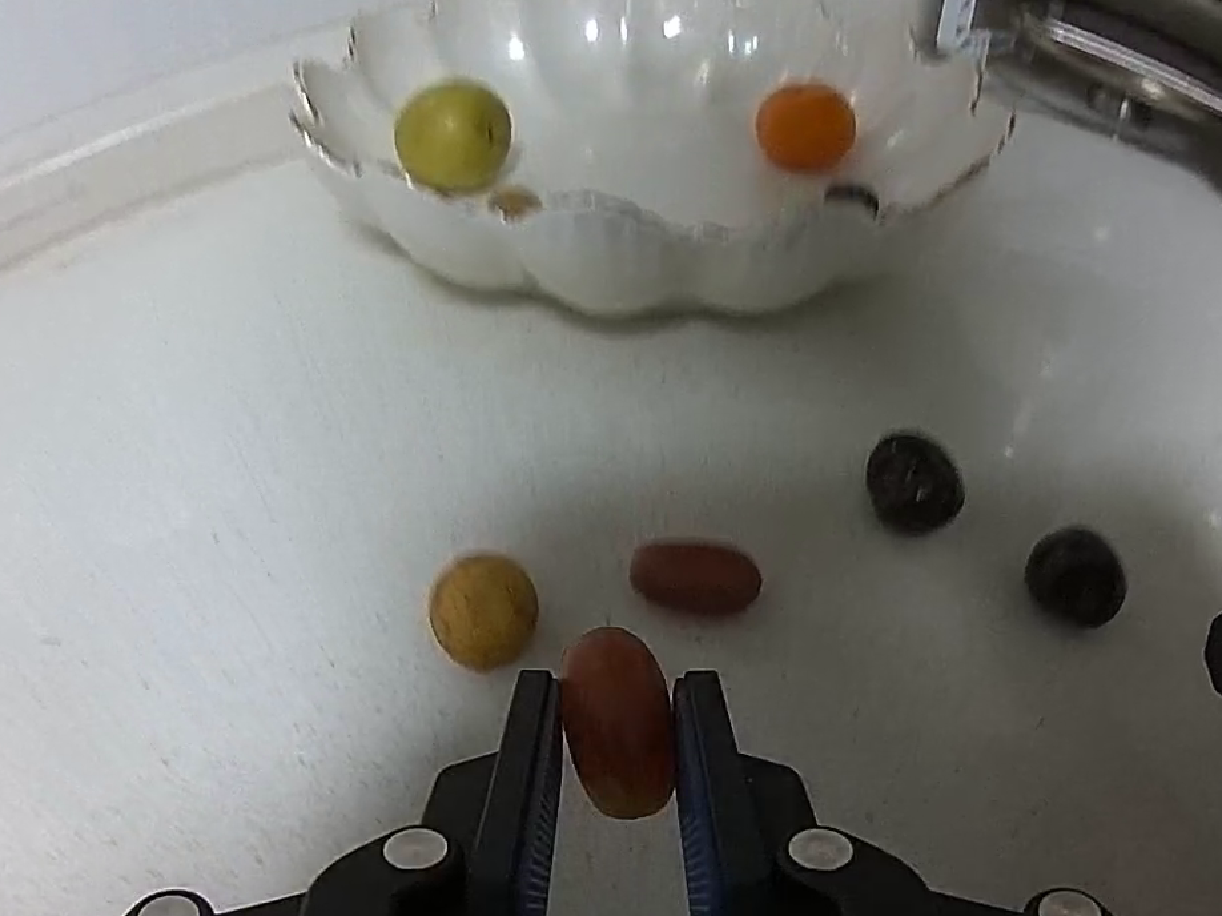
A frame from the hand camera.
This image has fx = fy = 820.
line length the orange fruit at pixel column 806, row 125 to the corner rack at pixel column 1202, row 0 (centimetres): 26.1
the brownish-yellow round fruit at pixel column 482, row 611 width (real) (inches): 1.0
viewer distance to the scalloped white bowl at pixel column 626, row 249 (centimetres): 21.5
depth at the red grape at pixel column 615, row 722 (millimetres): 114
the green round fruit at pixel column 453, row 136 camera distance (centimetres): 29.9
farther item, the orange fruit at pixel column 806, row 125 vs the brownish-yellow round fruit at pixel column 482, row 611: orange fruit
